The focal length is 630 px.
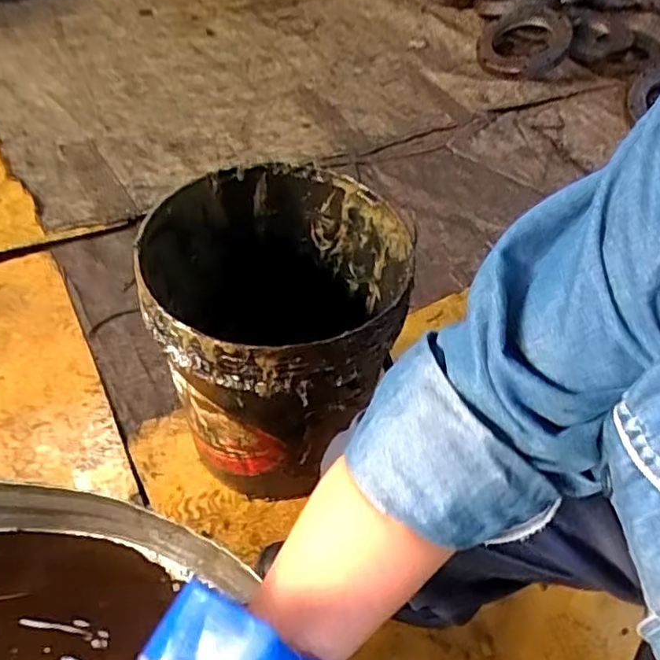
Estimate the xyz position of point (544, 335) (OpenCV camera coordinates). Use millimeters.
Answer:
(98, 3, 284)

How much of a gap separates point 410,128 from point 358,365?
0.827 m

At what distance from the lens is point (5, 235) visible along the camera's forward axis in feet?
3.495

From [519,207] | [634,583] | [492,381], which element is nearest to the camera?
[492,381]

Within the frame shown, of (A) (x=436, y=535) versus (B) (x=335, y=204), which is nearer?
(A) (x=436, y=535)

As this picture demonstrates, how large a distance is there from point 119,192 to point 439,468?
918 millimetres

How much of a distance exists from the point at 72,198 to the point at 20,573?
2.478 ft

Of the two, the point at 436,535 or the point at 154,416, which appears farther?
the point at 154,416

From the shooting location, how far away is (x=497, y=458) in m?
0.304

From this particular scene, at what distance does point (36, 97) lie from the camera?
121.6 centimetres

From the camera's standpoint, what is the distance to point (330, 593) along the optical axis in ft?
0.978

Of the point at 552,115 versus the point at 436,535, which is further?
the point at 552,115

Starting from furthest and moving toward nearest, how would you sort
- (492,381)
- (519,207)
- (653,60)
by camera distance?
(653,60)
(519,207)
(492,381)

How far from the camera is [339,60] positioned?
1379mm

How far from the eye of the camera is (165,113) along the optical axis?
116.5 centimetres

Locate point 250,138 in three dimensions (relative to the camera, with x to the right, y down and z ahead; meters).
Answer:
(-0.143, -0.343, 1.163)

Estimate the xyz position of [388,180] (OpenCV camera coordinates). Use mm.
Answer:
(112, -281, 1206)

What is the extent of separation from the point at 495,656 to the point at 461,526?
1.679 feet

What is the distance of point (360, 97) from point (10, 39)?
70.8 cm

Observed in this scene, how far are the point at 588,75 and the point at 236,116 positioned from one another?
80.1 centimetres

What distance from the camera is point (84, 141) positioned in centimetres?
115.1

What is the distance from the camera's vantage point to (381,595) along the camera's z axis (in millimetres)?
310

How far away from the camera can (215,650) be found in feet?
0.865
